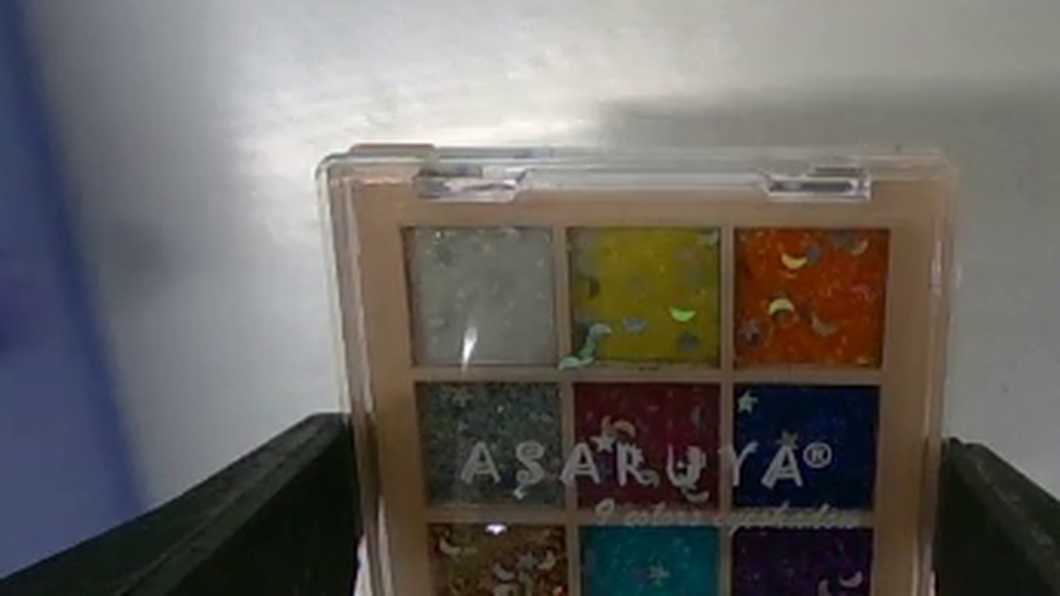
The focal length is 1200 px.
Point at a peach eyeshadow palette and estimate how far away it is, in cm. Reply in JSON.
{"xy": [646, 383], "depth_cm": 13.3}
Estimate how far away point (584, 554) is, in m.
0.140
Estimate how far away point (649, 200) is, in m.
0.127
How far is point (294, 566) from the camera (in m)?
0.118
